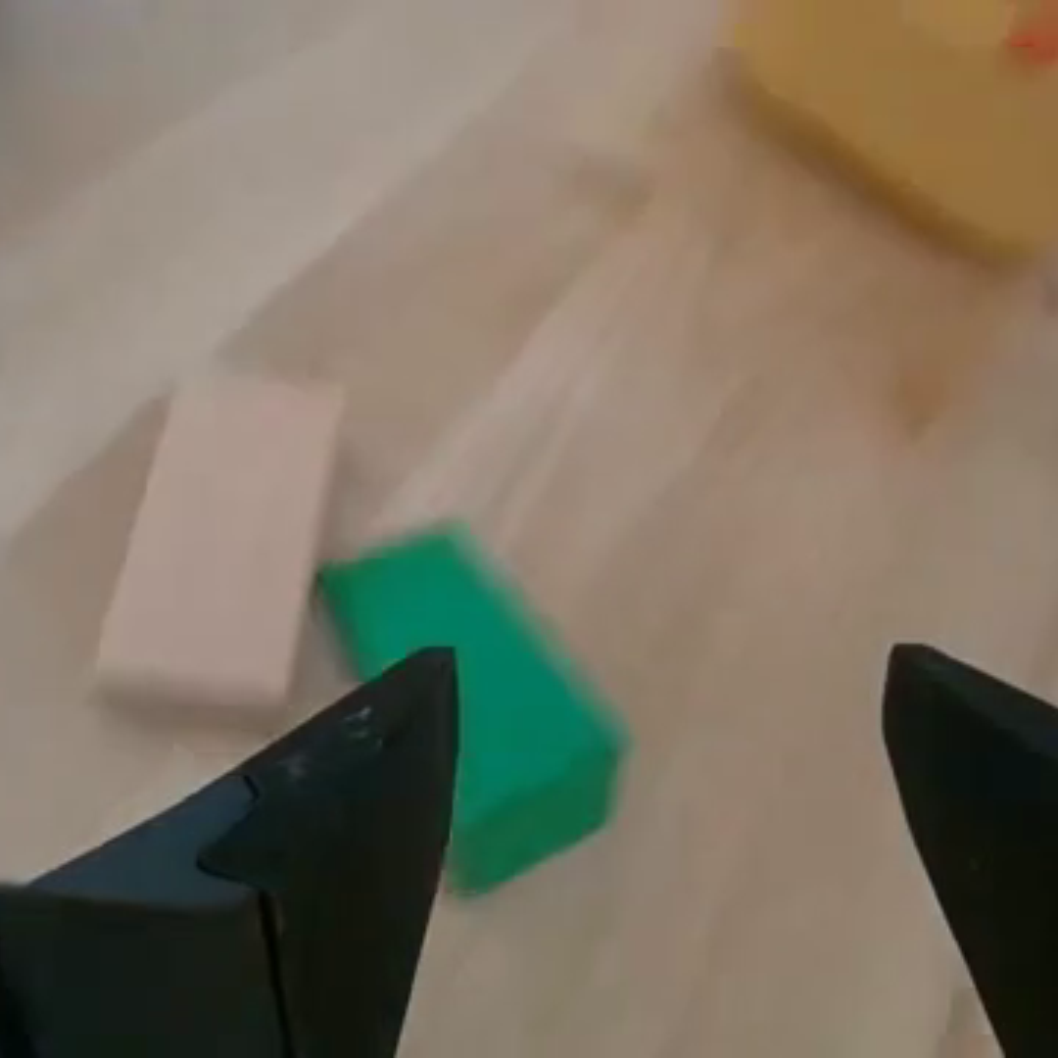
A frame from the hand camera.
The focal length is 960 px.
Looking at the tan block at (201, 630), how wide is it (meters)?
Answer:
0.029 m.
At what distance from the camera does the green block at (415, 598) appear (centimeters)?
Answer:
16.6 cm.
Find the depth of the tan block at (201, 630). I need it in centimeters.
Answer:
14.9 cm.
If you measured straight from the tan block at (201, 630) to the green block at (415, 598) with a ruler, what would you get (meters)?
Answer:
0.036 m.
